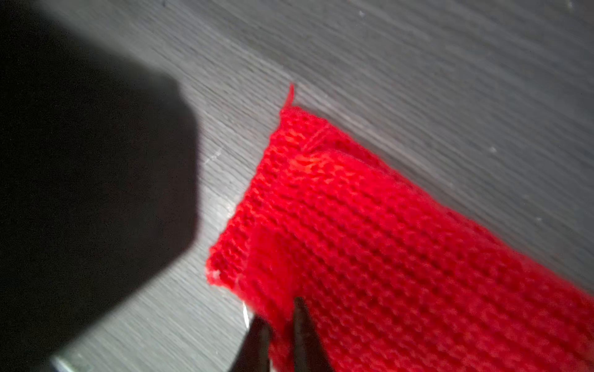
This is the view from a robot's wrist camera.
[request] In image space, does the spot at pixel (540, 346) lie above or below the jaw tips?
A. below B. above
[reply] A
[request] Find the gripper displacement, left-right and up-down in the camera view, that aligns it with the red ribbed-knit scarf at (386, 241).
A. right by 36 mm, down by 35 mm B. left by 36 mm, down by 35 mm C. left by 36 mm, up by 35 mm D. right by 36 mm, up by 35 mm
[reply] D
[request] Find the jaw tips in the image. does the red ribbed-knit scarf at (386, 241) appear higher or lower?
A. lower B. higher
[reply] B
